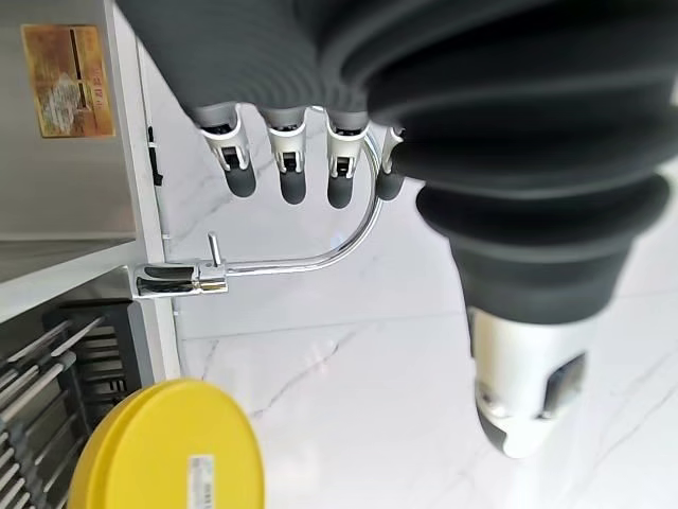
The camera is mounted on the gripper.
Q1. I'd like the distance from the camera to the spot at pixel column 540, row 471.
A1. 29.9 inches

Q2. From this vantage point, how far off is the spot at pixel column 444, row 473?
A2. 27.7 inches

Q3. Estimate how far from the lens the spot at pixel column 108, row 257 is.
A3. 12.3 inches

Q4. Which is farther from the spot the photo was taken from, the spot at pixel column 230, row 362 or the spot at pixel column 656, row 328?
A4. the spot at pixel column 656, row 328

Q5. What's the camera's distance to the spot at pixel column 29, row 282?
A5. 8.0 inches

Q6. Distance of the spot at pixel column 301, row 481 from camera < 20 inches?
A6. no

